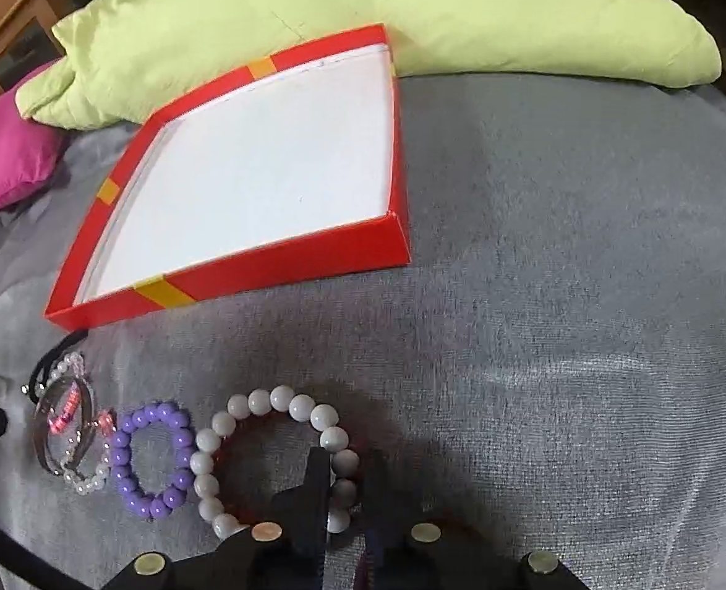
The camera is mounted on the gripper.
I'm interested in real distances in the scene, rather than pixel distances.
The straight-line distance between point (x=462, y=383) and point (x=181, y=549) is 0.14 meters.
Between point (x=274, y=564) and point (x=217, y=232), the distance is 0.20 meters.
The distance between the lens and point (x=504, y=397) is 0.13 meters.
